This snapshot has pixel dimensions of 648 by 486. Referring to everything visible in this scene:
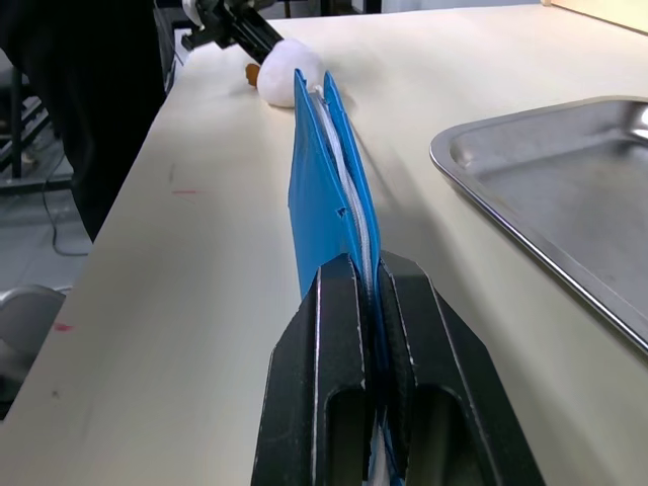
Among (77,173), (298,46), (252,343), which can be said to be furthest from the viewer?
(77,173)

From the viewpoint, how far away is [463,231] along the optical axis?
216 mm

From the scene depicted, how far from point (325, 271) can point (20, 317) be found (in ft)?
1.14

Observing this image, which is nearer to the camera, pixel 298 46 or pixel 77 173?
pixel 298 46

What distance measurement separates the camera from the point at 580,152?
0.959 ft

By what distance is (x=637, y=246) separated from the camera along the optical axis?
20.6 centimetres

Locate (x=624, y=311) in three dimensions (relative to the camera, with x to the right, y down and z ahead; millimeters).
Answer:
(125, 29, 163)

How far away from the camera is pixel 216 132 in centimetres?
33.8

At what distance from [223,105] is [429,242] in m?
0.27

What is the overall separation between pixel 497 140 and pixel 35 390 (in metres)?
0.30

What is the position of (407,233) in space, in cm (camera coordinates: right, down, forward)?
(4.6, -0.4, 21.6)

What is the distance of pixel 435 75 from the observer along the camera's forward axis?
425mm

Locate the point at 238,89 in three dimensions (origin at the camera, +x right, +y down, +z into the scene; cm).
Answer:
(-8.9, -15.9, 41.7)

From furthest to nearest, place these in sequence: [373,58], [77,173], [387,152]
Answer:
[77,173], [373,58], [387,152]

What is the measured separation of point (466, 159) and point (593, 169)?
9.1 centimetres

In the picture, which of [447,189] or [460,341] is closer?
[460,341]

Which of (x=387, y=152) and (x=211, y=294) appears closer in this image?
(x=211, y=294)

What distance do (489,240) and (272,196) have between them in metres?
0.13

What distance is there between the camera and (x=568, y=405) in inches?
5.48

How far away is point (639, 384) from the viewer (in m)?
0.14

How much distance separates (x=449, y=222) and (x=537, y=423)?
115 millimetres

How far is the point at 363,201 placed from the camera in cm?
10.0

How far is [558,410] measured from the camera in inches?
5.43
